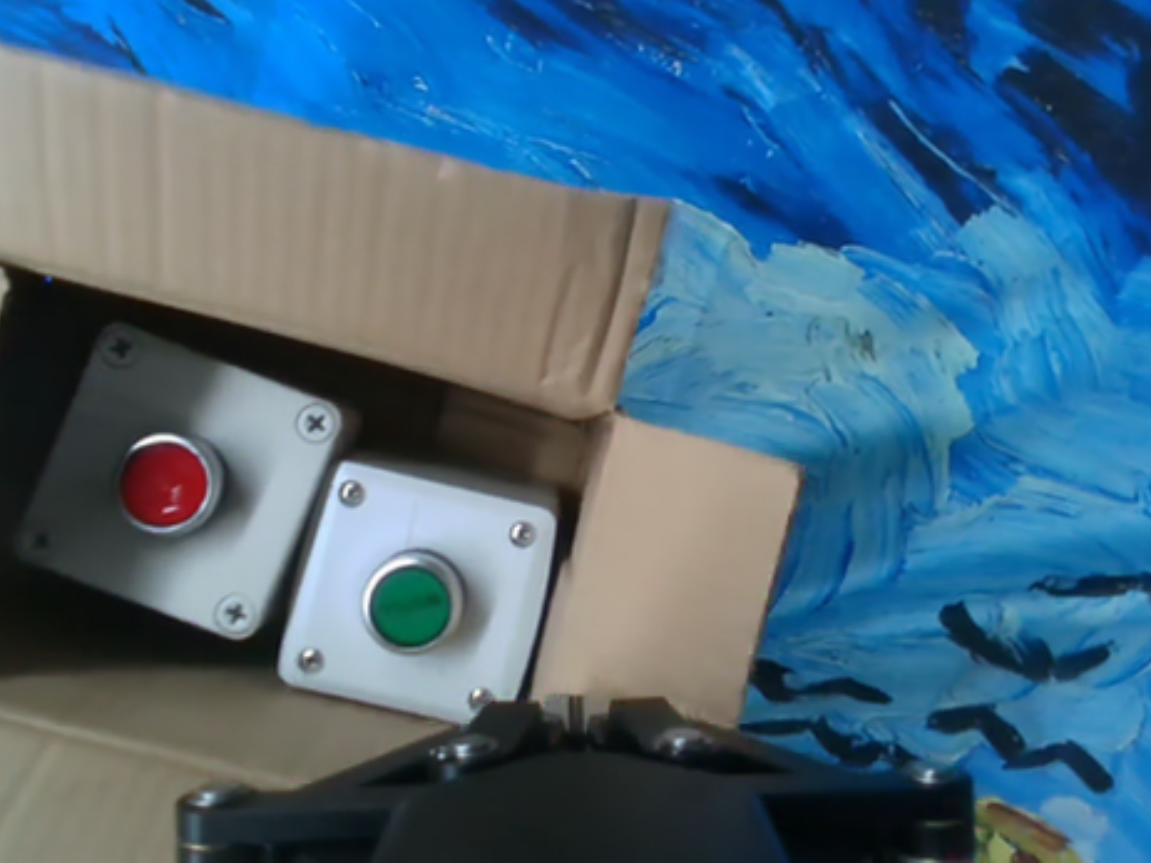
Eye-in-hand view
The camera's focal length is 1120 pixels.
teleop here, will the green button seen at (406, 600) fit between the pads at 0.043 m open?
Yep.
How far apart are the green button seen at (406, 600) and the red button seen at (167, 486) in real space, point to point?
It's about 0.074 m.
